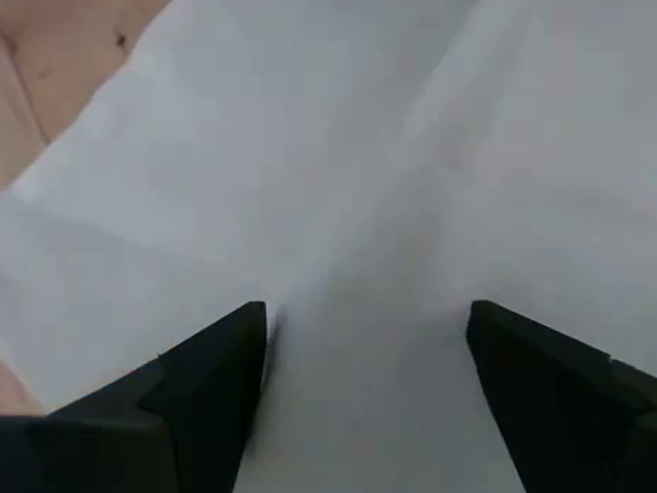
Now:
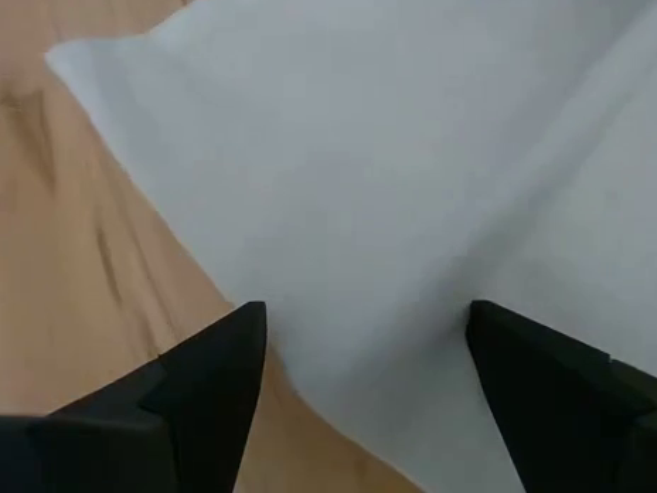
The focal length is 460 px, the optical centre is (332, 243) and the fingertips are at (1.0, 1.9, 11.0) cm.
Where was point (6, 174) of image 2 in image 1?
out of view
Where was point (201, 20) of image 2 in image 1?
[55, 166]
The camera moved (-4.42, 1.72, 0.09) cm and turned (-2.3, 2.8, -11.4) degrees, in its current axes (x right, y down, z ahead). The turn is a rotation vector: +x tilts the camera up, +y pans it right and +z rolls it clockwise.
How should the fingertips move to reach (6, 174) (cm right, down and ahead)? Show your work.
Match in image 1: out of view, so can't triangulate
Estimated depth: about 12.4 cm
Right of the camera = (x - centre x) * depth / focal length = (6 - 332) * 12.4 / 460 = -8.8 cm
Down from the camera = (y - centre y) * depth / focal length = (174 - 243) * 12.4 / 460 = -1.9 cm
Offset = (right, down, depth) - fingertips = (-8.8, -1.9, 12.4) - (1.0, 1.9, 11.0) = (-9.8, -3.8, 1.4) cm
Is that point where the fingertips would close? no
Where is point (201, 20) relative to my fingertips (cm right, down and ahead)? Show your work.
Match in image 1: (55, 166)
Lens distortion: small
Without the rotation = (55, 166) rotated by (2.3, -2.8, 11.4) degrees = (44, 86)
Disparity in x = 44 - 201 = -157 px
Pixels from centre = 44 - 332 = -288 px
Depth = (focal length * move right - pixels from centre * move ahead) / disparity = (460 * (-4.42) - (-288) * 0.09) / (-157) = (-2033.2 - (-25.92)) / (-157) = -2007.28 / (-157) = 12.8 cm
Right of the camera = (x - centre x) * depth / focal length = (201 - 332) * 12.8 / 460 = -3.6 cm
Down from the camera = (y - centre y) * depth / focal length = (20 - 243) * 12.8 / 460 = -6.2 cm
Offset = (right, down, depth) - fingertips = (-3.6, -6.2, 12.8) - (1.0, 1.9, 11.0) = (-4.6, -8.1, 1.8) cm
Is that point where the fingertips would close? no
